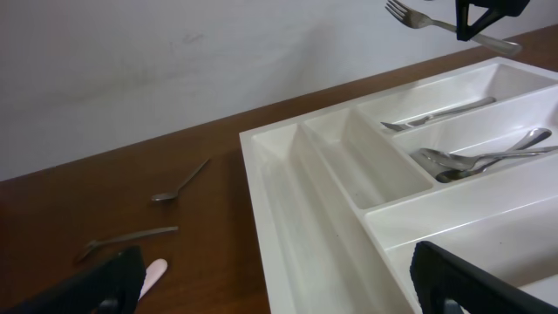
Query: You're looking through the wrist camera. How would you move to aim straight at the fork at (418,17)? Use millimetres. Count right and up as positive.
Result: [185, 75]
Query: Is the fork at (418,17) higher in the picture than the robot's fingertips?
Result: yes
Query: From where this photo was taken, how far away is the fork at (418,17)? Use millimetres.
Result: 374
